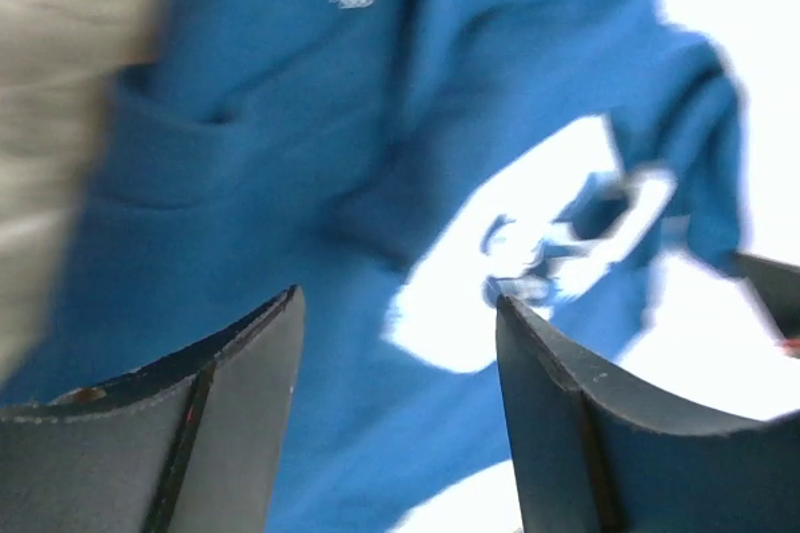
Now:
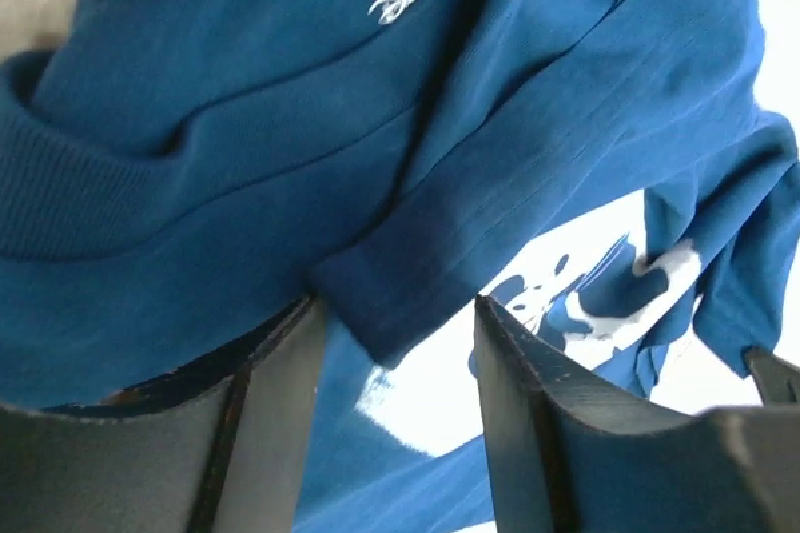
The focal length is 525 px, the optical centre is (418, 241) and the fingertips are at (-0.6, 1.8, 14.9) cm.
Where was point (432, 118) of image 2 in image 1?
[407, 77]
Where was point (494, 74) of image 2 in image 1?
[451, 33]
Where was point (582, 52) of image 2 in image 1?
[514, 4]
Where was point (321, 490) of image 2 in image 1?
[364, 414]
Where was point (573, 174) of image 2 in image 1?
[528, 102]
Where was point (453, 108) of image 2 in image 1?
[423, 66]
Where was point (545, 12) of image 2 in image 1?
out of view
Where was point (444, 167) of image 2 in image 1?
[427, 114]
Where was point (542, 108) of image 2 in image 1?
[492, 54]
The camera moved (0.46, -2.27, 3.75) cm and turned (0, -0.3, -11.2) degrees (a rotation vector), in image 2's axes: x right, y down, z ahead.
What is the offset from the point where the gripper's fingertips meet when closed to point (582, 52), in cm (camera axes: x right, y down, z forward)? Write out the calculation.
Match in image 1: (514, 4)
Lens distortion: small
Corrected for the turn = (514, 4) rotated by (0, 0.3, 11.2) degrees = (561, 27)
Parallax in y = 27 - 52 = -25 px
Pixels from centre = 27 - 241 = -214 px
Depth = (focal length * move down - pixels from centre * move ahead) / parallax = (525 * (-2.27) - (-214) * 3.75) / (-25) = (-1191.75 - (-802.5)) / (-25) = -389.25 / (-25) = 15.6 cm
Right of the camera = (x - centre x) * depth / focal length = (582 - 418) * 15.6 / 525 = 4.9 cm
Down from the camera = (y - centre y) * depth / focal length = (52 - 241) * 15.6 / 525 = -5.6 cm
From the fingertips = (right, down, depth) - fingertips = (4.9, -5.6, 15.6) - (-0.6, 1.8, 14.9) = (5.5, -7.4, 0.7) cm
Would closing now pinch that exact spot? no
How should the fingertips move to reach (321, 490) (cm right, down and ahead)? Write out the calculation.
Match in image 1: (364, 414)
Lens distortion: small
Corrected for the turn = (364, 414) rotated by (0, 0.3, 11.2) degrees = (334, 400)
Parallax in y = 400 - 490 = -90 px
Pixels from centre = 400 - 241 = 159 px
Depth = (focal length * move down - pixels from centre * move ahead) / parallax = (525 * (-2.27) - 159 * 3.75) / (-90) = (-1191.75 - 596.25) / (-90) = -1788 / (-90) = 19.9 cm
Right of the camera ≈ -3.7 cm
Down from the camera ≈ 9.6 cm
From the fingertips = (right, down, depth) - fingertips = (-3.7, 9.6, 19.9) - (-0.6, 1.8, 14.9) = (-3.1, 7.8, 5.0) cm
Would closing now pinch that exact spot? no
